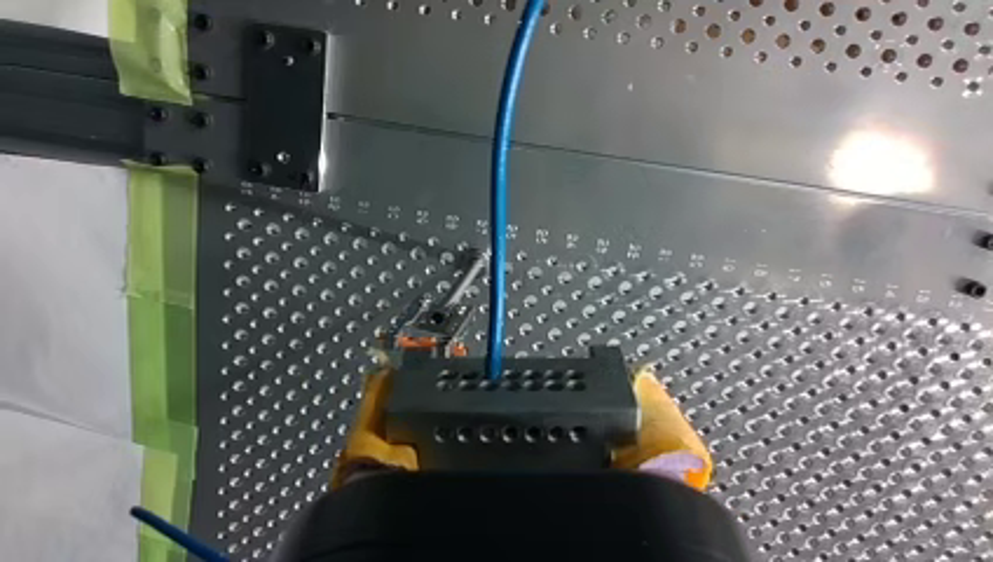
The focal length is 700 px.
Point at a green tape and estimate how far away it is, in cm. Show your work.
Location: (155, 69)
Edges: (113, 52), (186, 52)
Size in pixels = 186 - 113 = 73 px
Real size ≈ 4.7 cm
Distance from the camera = focal length · real size / size in pixels = 700 · 4.7 / 73 = 45.1 cm
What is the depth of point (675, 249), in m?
0.450
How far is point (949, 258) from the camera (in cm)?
43.2
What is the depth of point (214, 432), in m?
0.530
